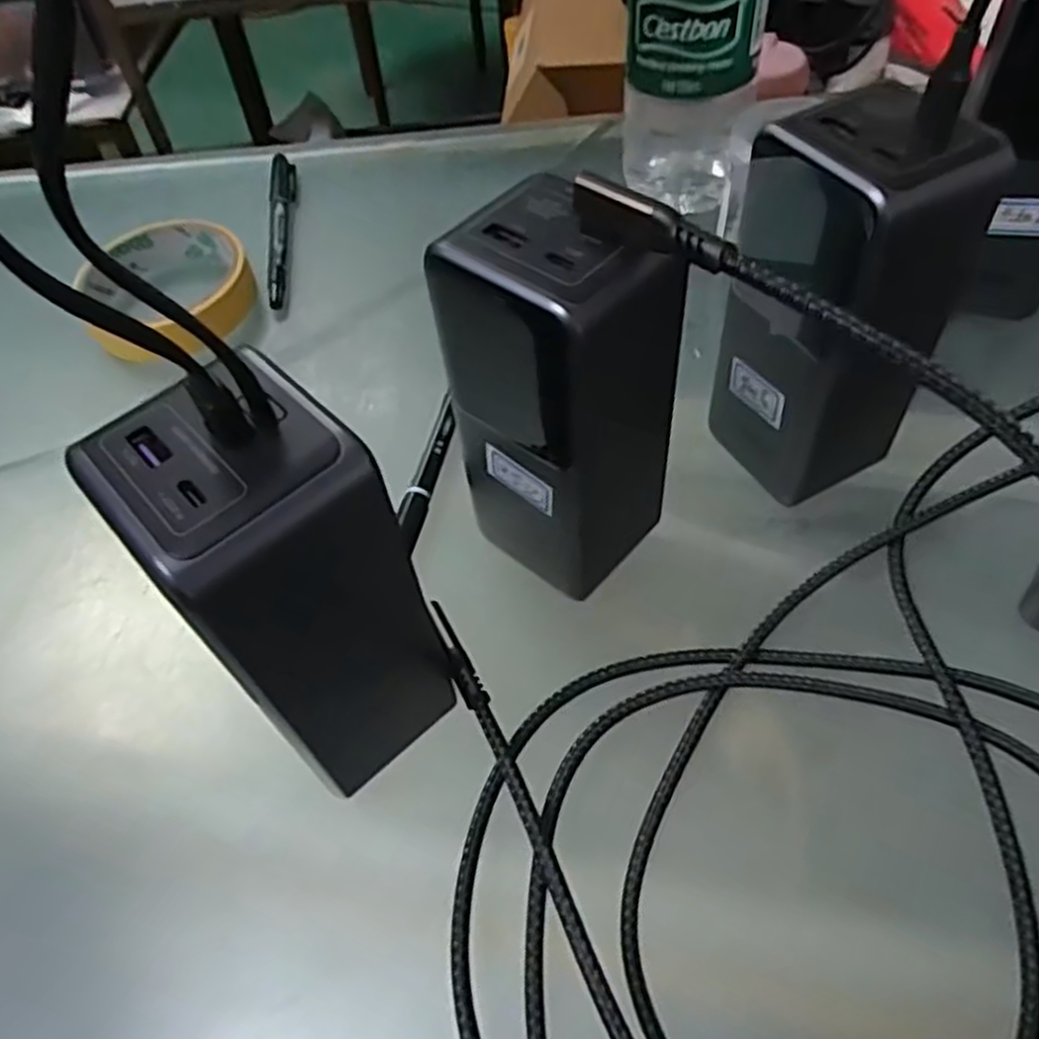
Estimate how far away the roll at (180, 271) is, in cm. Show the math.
Opposite edges: (73, 285), (257, 285)
Real size across the view: about 9.3 cm
Size in pixels = 257 - 73 = 184 px
Focal length: about 790 px
Depth = focal length * real size / size in pixels = 790 * 9.3 / 184 = 39.9 cm
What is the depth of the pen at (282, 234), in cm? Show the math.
Opposite edges: (283, 153), (280, 313)
Real size across the view: about 8.8 cm
Size in pixels = sqrt((283 - 280)^2 + (313 - 153)^2) = 160 px
Depth = focal length * real size / size in pixels = 790 * 8.8 / 160 = 43.5 cm
